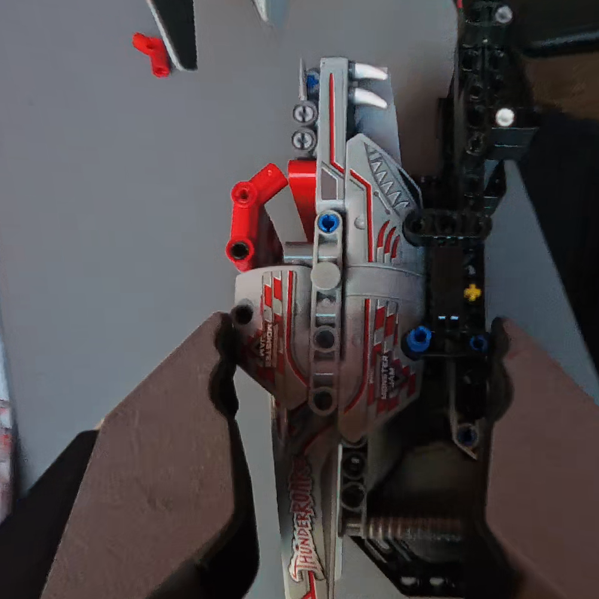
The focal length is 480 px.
For this image, determine the depth of the spot at column 4, row 65. Use centimetres. Answer: 27.8
How far back from the lens is the spot at column 456, row 425? Use centimetres. Answer: 12.5
Distance, the spot at column 24, row 373 to the spot at column 409, row 409? Use centimetres. Answer: 16.8
Tell me: the spot at column 97, row 19 or the spot at column 9, row 528, which is nearer the camera? Answer: spot at column 9, row 528
Could you estimate how far the spot at column 537, row 54 is from the camera? Use centimetres. Answer: 28.1
From the camera's point of view, is the spot at column 24, row 373 more than 30 centimetres away? Write 1 for yes and 0 for no. Answer: 0
Estimate the true distance between the spot at column 97, row 19 and the spot at column 9, row 528. Use centimetres. Answer: 27.0
